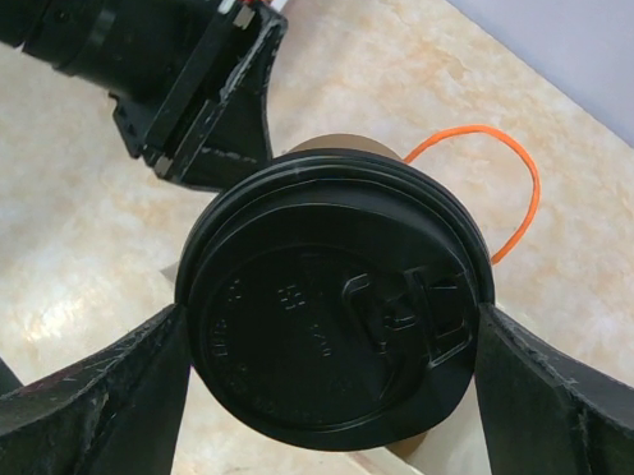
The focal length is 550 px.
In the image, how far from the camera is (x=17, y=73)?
0.696 metres

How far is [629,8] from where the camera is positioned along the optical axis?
58.1 cm

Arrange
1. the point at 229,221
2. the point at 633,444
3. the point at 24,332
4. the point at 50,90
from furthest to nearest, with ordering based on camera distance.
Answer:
the point at 50,90
the point at 24,332
the point at 229,221
the point at 633,444

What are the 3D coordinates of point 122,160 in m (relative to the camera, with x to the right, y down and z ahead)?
(-0.226, -0.090, 0.657)

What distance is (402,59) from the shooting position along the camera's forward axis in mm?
724

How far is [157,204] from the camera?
638mm

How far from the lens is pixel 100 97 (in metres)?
0.687

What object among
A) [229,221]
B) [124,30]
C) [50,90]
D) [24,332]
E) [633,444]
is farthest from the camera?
[50,90]

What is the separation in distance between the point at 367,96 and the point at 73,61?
1.649 ft

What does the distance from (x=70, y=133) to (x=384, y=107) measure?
0.378 meters

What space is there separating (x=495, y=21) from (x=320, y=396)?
28.13 inches

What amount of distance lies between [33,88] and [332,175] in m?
0.672

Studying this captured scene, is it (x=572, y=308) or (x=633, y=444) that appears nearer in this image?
(x=633, y=444)

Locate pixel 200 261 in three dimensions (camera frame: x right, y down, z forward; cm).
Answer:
(-2.9, 0.6, 14.0)

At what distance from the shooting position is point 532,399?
3.93 inches

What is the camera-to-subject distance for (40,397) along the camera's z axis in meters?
0.087

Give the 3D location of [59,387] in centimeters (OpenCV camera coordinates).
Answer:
(-4.2, 2.4, 9.2)

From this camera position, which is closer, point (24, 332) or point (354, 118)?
point (24, 332)

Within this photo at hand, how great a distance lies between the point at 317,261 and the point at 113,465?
62mm

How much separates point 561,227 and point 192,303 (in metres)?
0.600

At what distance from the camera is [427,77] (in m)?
0.715

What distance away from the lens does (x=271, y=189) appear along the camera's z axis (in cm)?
13.7

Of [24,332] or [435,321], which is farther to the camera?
[24,332]
